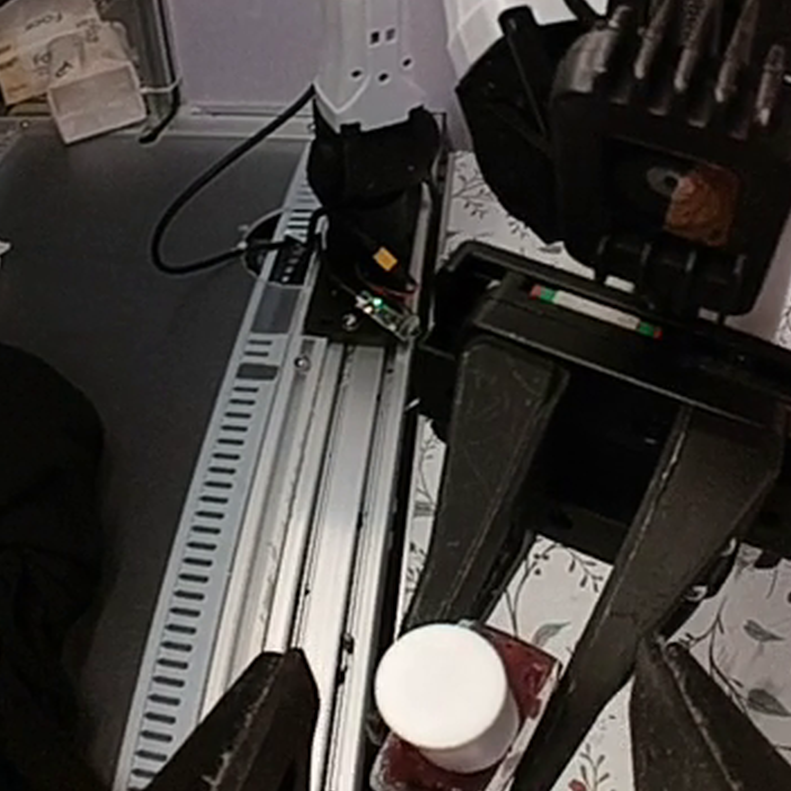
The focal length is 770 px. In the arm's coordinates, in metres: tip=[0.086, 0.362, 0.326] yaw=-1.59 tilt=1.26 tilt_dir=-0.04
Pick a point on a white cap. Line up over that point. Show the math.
White cap: at (442, 690)
Spot straight below the gripper: (468, 683)
Gap right in the picture ≈ -0.004 m
Gap up in the picture ≈ -0.005 m
Picture right, in the arm's axes = (cos(yaw), sin(yaw)) = (cos(-1.59), sin(-1.59)) = (-0.019, -1.000)
Picture up, in the arm's axes = (-sin(yaw), cos(yaw)) = (1.000, -0.019)
Move = gap right · picture right + gap up · picture up = -0.004 · (-0.019, -1.000) + (-0.005) · (1.000, -0.019) = (-0.005, 0.004) m
Goal = tip + move = (0.086, 0.362) + (-0.005, 0.004) = (0.081, 0.366) m
Length of the move = √((-0.005)² + 0.004²) = 0.006 m
Lined up before the move (within 0.02 m)? 0.006 < 0.02, so yes
